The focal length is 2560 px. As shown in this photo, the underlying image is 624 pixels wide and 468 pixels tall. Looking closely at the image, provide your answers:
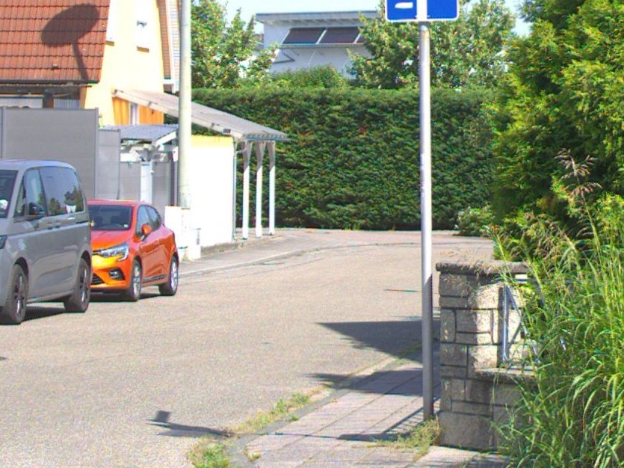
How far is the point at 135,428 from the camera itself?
16.4 m

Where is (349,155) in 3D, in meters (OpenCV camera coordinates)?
(1.11, -2.32, 76.44)

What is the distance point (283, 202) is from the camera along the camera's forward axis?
65833 mm

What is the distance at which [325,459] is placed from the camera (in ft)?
46.3

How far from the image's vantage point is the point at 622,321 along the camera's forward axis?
12251mm

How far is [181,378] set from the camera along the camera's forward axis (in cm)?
2058

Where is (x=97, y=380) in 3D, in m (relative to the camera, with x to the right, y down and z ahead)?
(-1.69, 1.15, 20.28)

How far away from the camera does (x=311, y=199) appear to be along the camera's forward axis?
77.0 metres

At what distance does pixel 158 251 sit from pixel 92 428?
19540mm

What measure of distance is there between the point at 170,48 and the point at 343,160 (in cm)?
1173

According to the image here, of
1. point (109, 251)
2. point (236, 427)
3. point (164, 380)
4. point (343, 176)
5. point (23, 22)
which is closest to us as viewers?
point (236, 427)

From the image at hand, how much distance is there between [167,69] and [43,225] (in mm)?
36239

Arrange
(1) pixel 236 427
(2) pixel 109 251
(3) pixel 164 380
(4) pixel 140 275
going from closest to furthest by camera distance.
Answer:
(1) pixel 236 427, (3) pixel 164 380, (2) pixel 109 251, (4) pixel 140 275

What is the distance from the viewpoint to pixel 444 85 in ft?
252

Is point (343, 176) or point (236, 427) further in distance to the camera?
point (343, 176)

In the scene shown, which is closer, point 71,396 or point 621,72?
point 621,72

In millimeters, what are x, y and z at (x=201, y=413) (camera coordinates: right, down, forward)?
(-755, 1221, 17596)

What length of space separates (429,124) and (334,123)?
2892mm

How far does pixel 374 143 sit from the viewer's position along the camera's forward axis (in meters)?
76.2

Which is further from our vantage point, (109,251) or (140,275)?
(140,275)

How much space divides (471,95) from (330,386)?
55.5 metres

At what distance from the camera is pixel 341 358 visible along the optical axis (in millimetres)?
23847

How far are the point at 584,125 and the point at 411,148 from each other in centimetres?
5842
